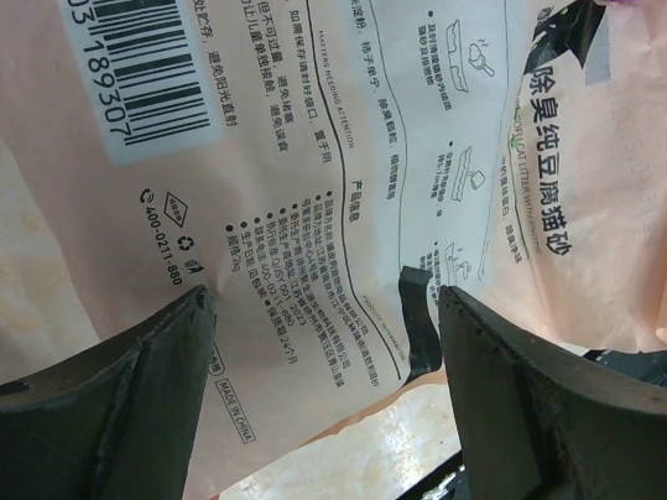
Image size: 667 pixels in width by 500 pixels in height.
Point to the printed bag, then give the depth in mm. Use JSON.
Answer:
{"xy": [331, 125], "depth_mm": 148}

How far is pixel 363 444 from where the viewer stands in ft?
0.89

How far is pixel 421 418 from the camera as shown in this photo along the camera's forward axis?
289 millimetres

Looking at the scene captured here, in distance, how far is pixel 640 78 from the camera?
21.9 centimetres

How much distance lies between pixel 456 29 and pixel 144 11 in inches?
3.89

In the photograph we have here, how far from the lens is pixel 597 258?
22.7 centimetres

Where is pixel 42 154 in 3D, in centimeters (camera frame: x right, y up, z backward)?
(-8.1, 2.7, -13.1)

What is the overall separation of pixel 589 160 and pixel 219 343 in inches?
7.25

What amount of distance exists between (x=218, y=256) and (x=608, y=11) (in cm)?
20.5

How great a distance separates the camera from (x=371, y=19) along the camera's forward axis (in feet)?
0.49

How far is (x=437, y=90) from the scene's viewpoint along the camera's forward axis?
0.535 feet

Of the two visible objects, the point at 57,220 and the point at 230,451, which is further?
the point at 230,451

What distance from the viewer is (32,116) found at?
12.7 cm

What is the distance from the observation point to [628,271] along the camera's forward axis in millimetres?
223

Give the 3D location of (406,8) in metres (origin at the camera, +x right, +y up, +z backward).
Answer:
(0.023, 0.077, -0.152)

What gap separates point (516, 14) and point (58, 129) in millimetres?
153

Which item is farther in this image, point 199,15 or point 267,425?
point 267,425

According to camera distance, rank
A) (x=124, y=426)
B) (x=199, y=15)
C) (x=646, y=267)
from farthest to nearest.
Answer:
(x=646, y=267) → (x=199, y=15) → (x=124, y=426)
